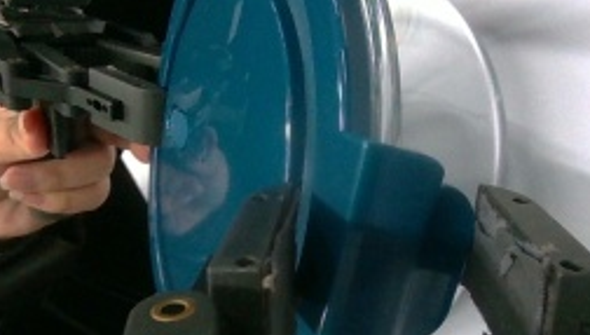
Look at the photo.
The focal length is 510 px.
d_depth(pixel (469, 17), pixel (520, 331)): 5.2 inches
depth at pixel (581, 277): 2.6 inches
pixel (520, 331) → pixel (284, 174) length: 3.0 inches
